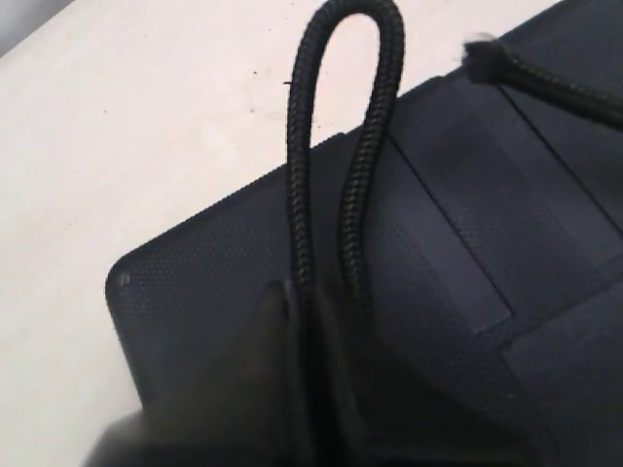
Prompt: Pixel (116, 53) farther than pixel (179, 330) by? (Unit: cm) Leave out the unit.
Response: 13.5

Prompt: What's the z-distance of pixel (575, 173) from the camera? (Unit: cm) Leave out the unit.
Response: 14.4

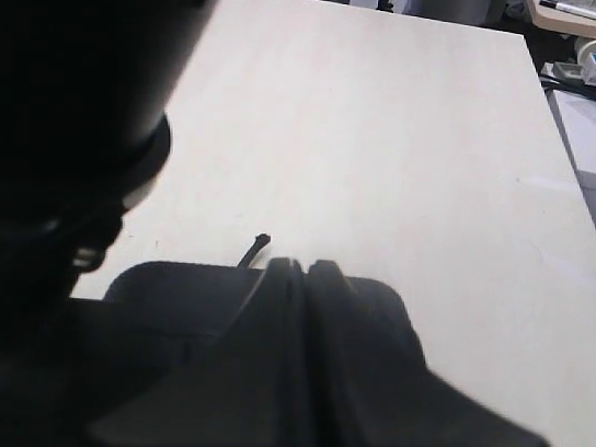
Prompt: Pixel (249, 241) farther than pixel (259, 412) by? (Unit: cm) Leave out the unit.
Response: 38.0

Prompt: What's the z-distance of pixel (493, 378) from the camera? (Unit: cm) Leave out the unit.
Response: 36.7

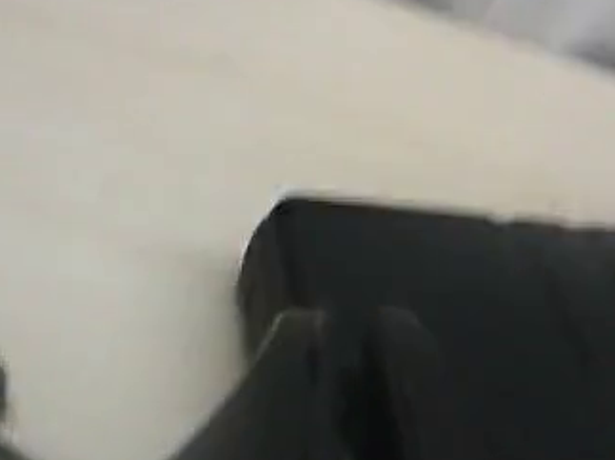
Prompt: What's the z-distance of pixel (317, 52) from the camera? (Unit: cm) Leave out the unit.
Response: 55.8

